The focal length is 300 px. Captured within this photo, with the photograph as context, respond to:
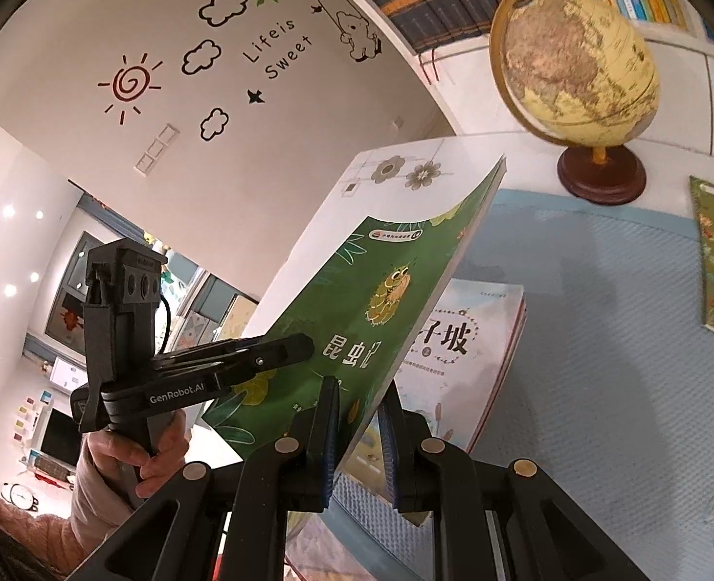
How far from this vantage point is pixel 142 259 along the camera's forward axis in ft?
0.571

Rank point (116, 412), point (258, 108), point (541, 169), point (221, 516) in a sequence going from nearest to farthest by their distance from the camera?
1. point (221, 516)
2. point (116, 412)
3. point (541, 169)
4. point (258, 108)

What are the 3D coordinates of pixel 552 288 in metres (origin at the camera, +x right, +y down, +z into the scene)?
(0.207, -0.006, 0.272)

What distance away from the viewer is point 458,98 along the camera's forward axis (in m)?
0.442

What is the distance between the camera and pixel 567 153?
0.322m

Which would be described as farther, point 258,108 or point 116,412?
point 258,108

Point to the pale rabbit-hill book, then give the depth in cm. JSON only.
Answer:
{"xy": [463, 355], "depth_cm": 24.9}

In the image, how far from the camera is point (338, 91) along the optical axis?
5.049ft

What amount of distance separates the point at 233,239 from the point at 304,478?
4.922 feet

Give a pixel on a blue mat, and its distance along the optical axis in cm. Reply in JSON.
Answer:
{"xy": [595, 315], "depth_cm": 22.6}

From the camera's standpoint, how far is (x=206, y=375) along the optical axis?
0.457 feet

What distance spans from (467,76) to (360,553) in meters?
0.687

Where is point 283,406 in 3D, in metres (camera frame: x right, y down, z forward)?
(-0.043, 0.067, 0.162)

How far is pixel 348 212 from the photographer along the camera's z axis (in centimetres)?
63.2

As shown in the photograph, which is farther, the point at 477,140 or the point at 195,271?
the point at 195,271

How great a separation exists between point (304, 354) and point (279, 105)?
1.603 meters

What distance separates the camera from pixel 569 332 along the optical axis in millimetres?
239

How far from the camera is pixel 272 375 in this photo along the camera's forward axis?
0.625 ft

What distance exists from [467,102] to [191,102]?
1.293 m
